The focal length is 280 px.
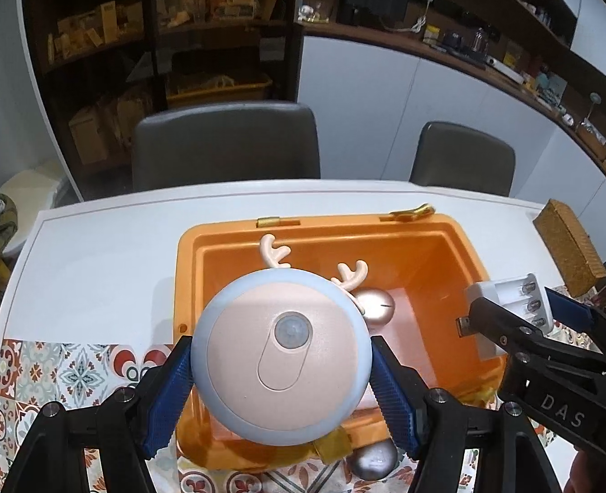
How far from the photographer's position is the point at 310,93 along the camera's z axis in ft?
2.455

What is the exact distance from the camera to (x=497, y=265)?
463mm

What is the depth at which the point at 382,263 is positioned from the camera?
31.3cm

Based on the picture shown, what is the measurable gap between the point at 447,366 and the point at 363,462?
150 millimetres

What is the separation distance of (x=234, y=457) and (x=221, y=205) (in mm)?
398

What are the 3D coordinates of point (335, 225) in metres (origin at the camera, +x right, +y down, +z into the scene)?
(0.030, -0.020, 0.257)

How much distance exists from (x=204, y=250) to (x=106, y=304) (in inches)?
8.58

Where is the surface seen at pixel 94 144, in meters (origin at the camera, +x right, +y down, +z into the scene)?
(-0.779, -0.413, 0.791)

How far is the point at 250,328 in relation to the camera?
0.092 meters

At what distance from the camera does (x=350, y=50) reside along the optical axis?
656 millimetres

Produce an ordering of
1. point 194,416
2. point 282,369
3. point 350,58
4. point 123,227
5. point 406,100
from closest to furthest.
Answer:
point 282,369 → point 194,416 → point 123,227 → point 350,58 → point 406,100

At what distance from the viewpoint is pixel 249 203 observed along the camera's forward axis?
469 mm

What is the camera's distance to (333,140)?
899mm

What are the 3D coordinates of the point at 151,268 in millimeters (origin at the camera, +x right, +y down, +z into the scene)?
(-222, 29, 364)

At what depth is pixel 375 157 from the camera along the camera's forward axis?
99.8 cm

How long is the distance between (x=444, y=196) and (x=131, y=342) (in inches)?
25.59

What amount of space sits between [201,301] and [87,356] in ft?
0.765

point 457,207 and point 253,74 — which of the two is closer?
point 457,207

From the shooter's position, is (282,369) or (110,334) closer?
(282,369)

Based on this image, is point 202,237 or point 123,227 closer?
point 202,237

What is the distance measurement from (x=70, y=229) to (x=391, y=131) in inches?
39.34

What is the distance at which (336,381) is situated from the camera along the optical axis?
0.088 metres

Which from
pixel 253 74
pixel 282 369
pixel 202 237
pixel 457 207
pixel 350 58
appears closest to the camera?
pixel 282 369
